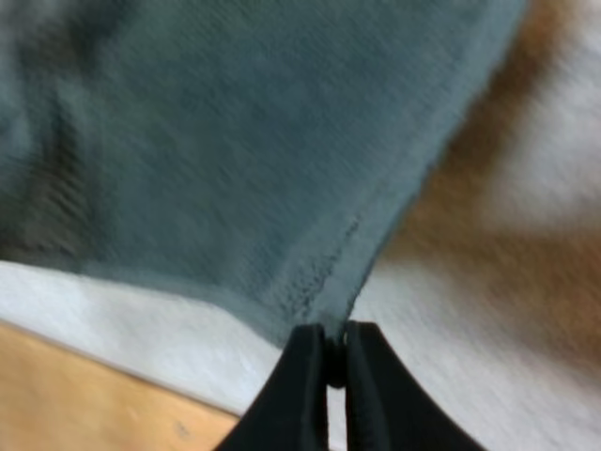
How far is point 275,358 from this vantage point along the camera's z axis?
0.23m

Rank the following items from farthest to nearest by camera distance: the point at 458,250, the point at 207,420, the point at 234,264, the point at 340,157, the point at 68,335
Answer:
the point at 68,335 → the point at 207,420 → the point at 458,250 → the point at 234,264 → the point at 340,157

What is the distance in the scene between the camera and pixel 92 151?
204mm

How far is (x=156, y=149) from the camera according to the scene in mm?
187

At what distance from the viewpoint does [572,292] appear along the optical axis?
7.17 inches

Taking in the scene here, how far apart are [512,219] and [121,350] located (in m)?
0.21

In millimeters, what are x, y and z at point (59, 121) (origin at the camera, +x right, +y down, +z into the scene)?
(-90, -41, 211)

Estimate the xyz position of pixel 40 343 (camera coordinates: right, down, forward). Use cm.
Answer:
(-15.6, 6.4, 33.8)

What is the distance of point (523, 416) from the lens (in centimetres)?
19.7

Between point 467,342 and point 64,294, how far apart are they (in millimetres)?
223

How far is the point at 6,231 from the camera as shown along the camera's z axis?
0.778 feet

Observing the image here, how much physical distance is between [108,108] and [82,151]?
0.02 meters

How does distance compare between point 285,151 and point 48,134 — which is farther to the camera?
point 48,134

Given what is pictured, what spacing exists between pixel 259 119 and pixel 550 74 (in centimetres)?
8.9

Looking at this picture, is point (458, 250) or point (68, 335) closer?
point (458, 250)

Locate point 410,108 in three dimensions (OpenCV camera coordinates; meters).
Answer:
(0.025, -0.031, 0.139)

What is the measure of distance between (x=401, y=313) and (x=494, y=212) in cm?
5.1

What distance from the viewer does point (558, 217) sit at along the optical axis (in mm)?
180

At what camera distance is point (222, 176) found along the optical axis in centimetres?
17.4

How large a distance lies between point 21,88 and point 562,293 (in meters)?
0.20

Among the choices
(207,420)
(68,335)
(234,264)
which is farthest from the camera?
(68,335)

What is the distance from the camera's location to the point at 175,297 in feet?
0.73
